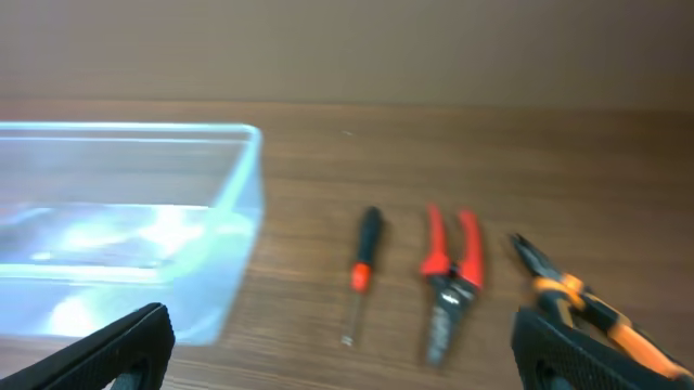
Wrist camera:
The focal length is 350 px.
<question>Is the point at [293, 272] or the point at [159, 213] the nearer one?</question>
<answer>Closer: the point at [293, 272]</answer>
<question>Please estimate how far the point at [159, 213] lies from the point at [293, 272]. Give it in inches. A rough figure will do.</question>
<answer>Close to 7 inches.</answer>
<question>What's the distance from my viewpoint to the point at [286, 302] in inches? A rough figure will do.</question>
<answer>It's about 12 inches away.</answer>
